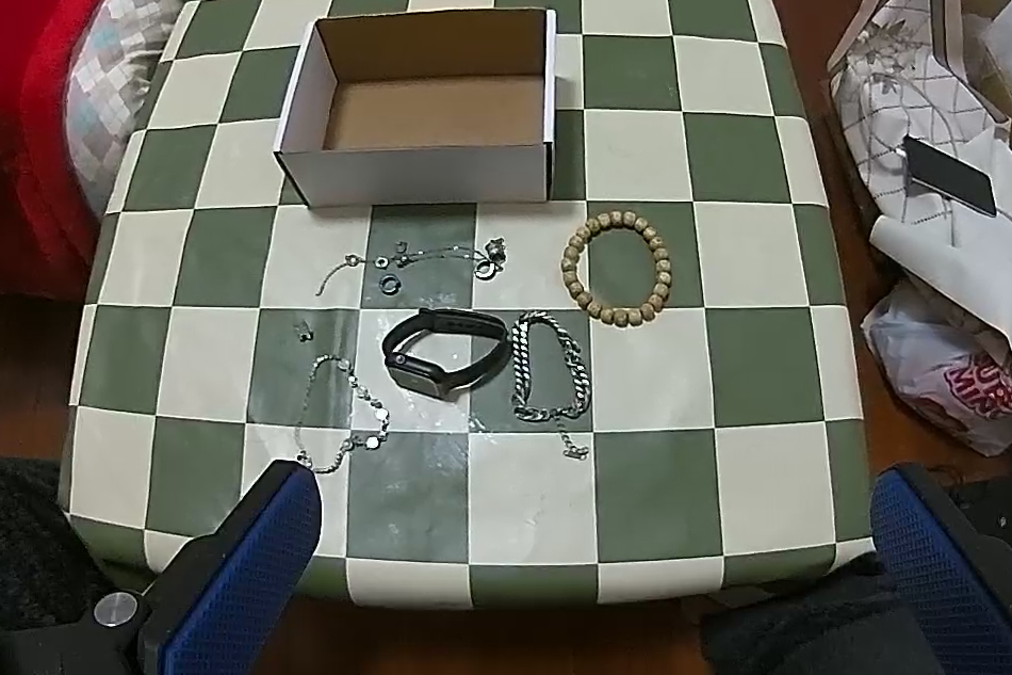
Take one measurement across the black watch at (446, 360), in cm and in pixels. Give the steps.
Physical span ~ 5.8 cm
Opposite edges: (446, 309), (446, 399)
Span in pixels = 399 - 309 = 90 px
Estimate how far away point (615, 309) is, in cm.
42.8
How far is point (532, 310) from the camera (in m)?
0.429
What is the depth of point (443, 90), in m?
0.494
